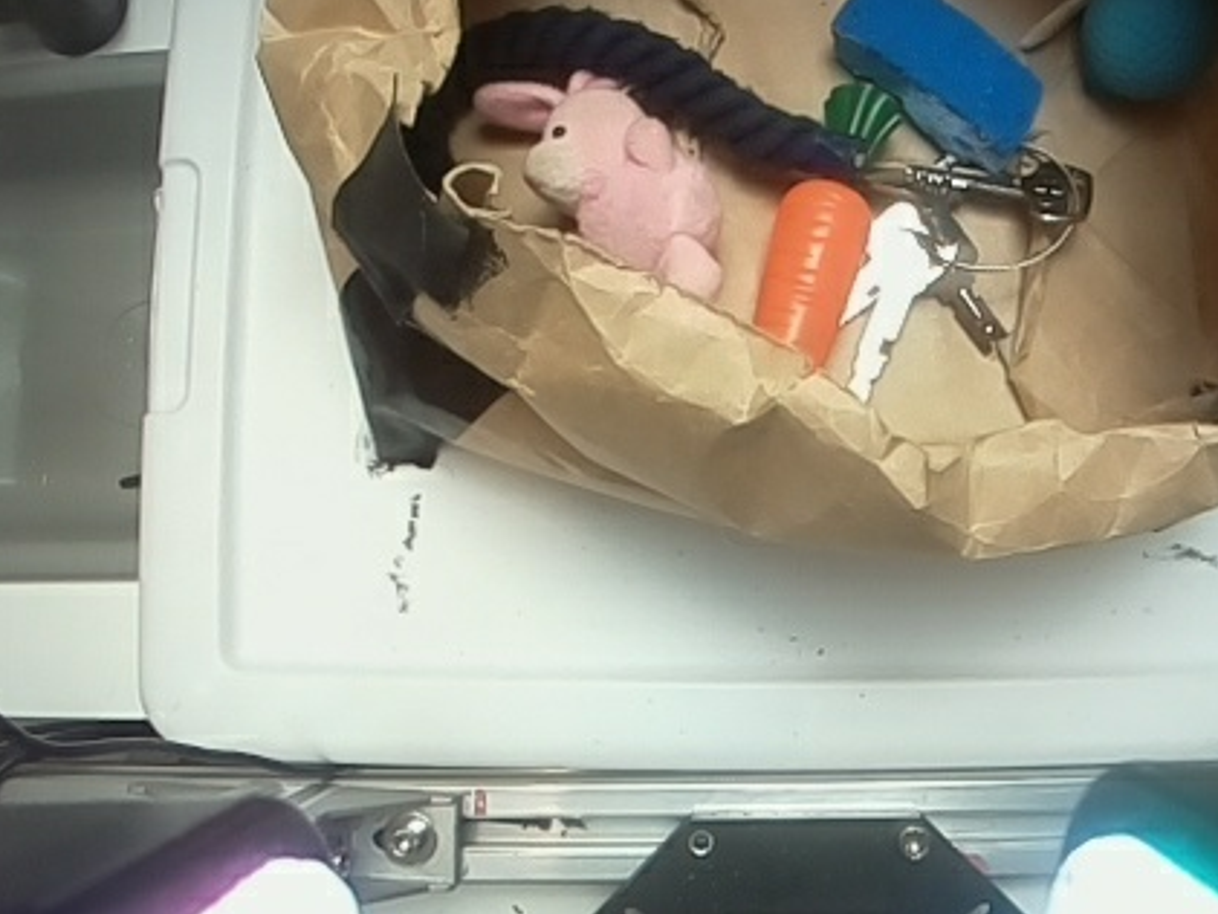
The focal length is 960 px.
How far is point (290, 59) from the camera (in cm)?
19.8
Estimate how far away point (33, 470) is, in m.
0.311
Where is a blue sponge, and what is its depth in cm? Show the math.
Pixel: (938, 53)
Opposite edges: (847, 0), (1025, 140)
Span in the image = √((1025 - 847)² + (140 - 0)²) = 226 px
True span ≈ 6.8 cm
Distance from the camera = focal length · true span / span in the image = 960 · 6.8 / 226 = 28.9 cm
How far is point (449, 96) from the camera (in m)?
0.293
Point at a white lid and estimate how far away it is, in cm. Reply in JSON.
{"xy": [779, 623], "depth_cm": 28.4}
